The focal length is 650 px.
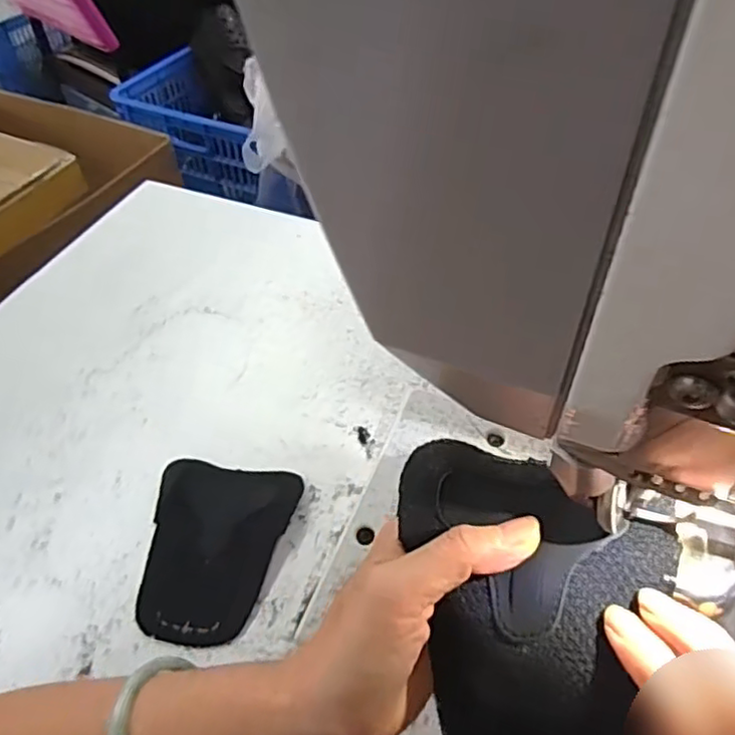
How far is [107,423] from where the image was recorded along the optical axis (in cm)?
51.9

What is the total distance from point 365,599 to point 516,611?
0.181 feet

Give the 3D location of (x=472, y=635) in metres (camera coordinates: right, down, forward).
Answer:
(0.039, 0.099, 0.241)

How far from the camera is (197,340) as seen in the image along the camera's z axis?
0.584m

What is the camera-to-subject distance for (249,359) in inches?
22.40

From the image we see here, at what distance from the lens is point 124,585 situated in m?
0.430

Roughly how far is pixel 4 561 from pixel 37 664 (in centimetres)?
8.2

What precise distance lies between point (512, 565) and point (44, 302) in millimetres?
528

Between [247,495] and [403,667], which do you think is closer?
[403,667]

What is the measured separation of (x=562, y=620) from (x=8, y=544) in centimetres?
38.8

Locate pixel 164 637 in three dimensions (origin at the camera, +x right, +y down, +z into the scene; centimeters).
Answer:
(-12.7, 16.8, 40.7)

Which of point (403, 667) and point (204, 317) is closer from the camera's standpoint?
point (403, 667)

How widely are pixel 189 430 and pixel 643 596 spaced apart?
37.0 cm

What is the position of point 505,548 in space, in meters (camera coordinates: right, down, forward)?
(0.051, 0.067, 0.241)

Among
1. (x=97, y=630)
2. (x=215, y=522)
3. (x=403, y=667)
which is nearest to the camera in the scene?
(x=403, y=667)

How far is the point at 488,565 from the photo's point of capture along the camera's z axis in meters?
0.239

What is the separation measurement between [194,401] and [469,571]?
13.58 inches

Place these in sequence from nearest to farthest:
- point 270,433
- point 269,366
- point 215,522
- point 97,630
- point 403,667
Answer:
point 403,667
point 97,630
point 215,522
point 270,433
point 269,366

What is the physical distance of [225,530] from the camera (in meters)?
0.447

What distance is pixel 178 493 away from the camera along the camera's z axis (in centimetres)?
47.0

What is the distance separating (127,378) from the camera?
0.554m

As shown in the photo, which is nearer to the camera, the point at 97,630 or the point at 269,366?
the point at 97,630

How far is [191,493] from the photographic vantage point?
470 millimetres
